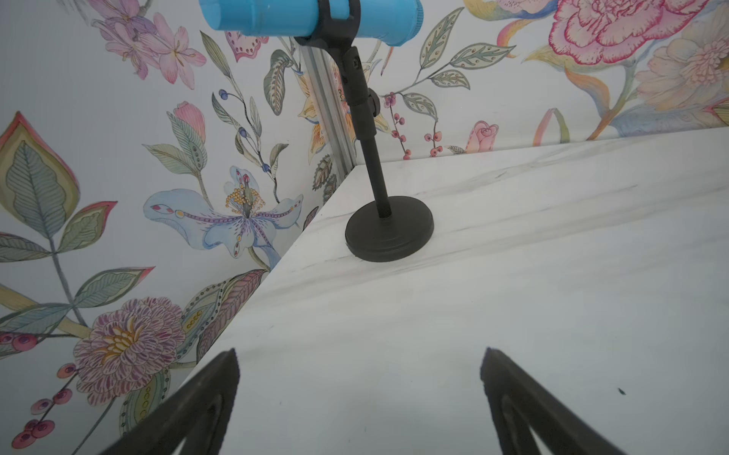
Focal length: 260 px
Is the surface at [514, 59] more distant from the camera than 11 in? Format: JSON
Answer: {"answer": true}
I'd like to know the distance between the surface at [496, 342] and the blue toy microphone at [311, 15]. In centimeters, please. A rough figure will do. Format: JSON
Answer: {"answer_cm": 26}
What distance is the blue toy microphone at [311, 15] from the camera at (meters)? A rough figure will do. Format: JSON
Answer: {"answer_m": 0.19}
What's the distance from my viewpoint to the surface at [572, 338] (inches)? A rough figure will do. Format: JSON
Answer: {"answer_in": 7}
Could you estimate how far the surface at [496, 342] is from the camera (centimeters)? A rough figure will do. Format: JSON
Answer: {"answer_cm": 19}
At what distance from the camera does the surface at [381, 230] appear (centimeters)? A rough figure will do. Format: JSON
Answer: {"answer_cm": 31}
